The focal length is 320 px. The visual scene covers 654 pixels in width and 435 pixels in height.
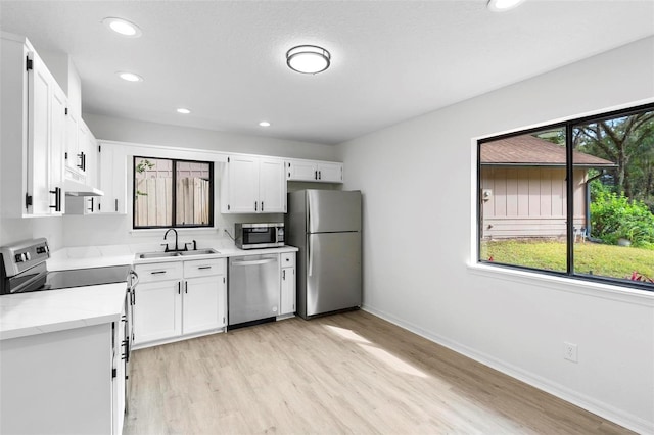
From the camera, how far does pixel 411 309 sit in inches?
149

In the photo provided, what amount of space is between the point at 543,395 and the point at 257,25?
3307 millimetres

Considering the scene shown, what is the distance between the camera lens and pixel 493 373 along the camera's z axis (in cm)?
278

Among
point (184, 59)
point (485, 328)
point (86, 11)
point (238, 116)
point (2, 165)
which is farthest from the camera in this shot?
point (238, 116)

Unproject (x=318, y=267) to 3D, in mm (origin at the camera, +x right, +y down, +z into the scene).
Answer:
(-115, 656, 4195)

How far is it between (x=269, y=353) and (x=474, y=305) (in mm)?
2066

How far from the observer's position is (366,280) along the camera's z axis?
4559mm

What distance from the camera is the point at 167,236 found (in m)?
3.94

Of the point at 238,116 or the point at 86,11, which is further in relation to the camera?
the point at 238,116

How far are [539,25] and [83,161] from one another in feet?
11.1

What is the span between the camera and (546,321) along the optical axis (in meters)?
2.53

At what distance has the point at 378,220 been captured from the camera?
4.34 metres

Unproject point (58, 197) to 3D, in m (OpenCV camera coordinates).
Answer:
(-1.56, -0.12, 1.84)

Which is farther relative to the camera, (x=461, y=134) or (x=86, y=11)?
(x=461, y=134)

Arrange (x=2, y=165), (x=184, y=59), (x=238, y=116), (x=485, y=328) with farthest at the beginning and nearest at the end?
(x=238, y=116) > (x=485, y=328) > (x=184, y=59) > (x=2, y=165)

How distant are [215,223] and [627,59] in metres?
4.24

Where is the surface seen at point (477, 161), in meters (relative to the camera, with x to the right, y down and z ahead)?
(1.50, -0.55, 3.15)

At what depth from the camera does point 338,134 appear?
4.53 meters

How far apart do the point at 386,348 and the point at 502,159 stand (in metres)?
2.21

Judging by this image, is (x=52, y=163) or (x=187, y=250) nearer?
(x=52, y=163)

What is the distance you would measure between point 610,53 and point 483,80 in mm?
793

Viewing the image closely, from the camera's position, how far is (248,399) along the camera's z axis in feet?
7.86

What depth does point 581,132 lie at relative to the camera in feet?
8.11
